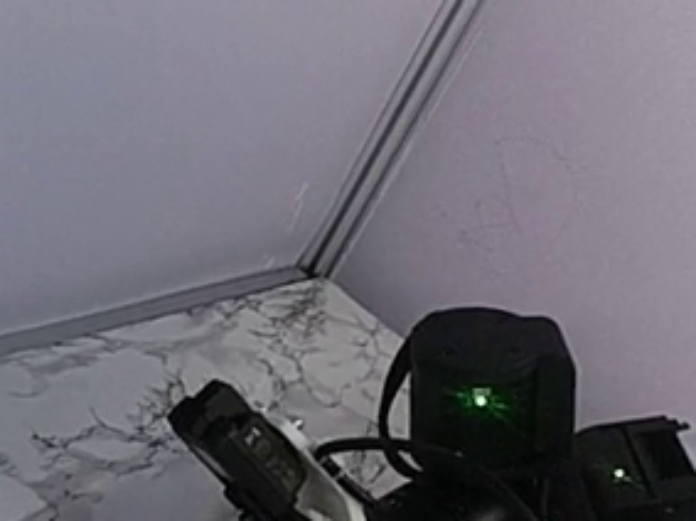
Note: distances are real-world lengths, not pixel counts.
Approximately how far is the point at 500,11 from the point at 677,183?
0.25 meters

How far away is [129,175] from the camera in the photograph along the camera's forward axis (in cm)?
59.3

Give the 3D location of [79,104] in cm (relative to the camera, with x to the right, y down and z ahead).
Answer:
(-17.0, -10.1, 50.5)

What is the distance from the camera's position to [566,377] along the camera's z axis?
33.7 cm

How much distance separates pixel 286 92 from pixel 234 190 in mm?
99

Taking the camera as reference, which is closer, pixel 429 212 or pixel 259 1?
pixel 259 1

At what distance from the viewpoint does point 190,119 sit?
24.10 inches

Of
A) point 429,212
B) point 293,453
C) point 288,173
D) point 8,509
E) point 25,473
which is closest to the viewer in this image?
point 293,453

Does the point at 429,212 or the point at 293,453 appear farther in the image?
the point at 429,212

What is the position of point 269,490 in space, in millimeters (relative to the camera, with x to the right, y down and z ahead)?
(-28, 85, 297)

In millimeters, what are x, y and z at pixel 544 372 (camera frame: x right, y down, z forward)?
(81, 45, 334)

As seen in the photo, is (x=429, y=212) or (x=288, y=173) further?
(x=429, y=212)

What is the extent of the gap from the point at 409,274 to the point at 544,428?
1.878 feet

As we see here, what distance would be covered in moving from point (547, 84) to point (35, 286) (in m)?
0.53

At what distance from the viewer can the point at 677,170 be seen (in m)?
0.77

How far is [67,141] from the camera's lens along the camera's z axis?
20.34 inches

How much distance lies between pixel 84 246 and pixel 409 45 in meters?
0.41

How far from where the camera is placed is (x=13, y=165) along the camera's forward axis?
1.605 ft

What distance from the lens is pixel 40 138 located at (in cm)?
49.5

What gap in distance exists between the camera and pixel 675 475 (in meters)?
0.35

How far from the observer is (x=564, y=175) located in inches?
32.41

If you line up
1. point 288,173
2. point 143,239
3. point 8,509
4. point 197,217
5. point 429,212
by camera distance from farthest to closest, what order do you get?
point 429,212 > point 288,173 > point 197,217 > point 143,239 > point 8,509

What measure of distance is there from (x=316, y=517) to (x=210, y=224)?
0.44 metres
